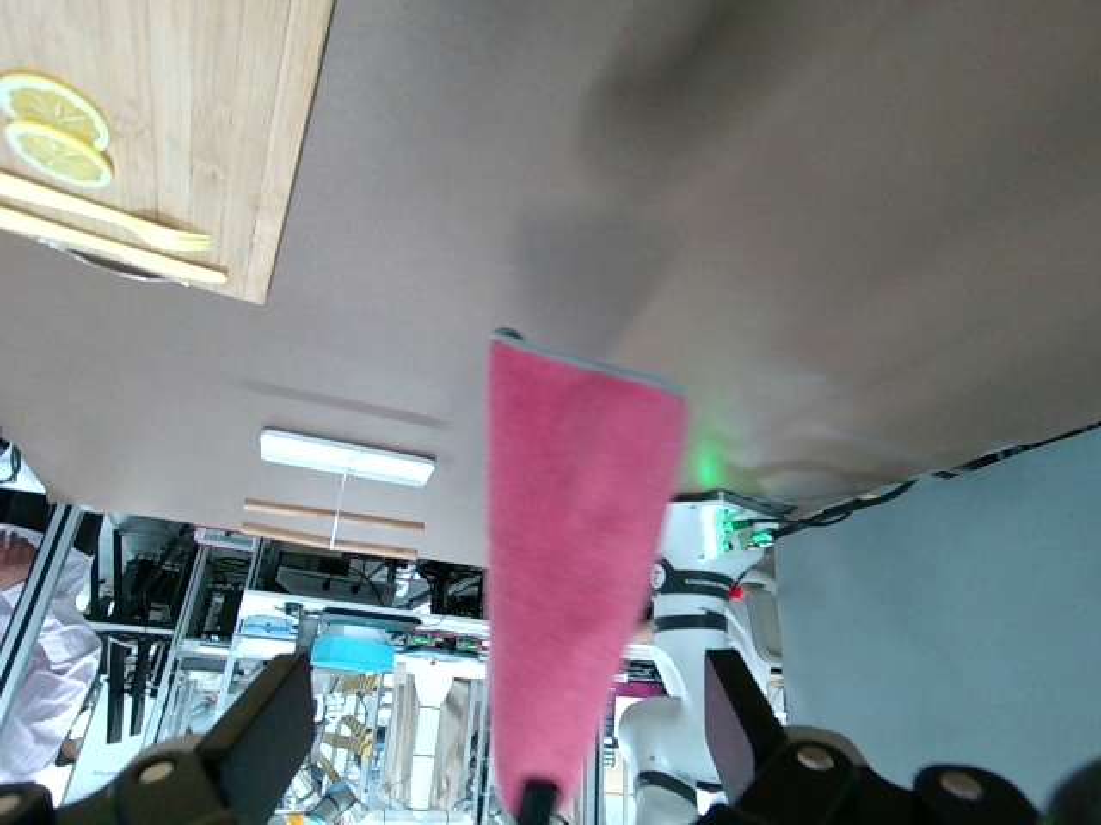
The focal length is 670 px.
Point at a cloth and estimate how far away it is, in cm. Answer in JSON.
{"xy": [575, 550], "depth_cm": 32.5}
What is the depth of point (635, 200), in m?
0.472
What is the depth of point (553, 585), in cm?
32.3
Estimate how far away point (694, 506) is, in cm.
103.8
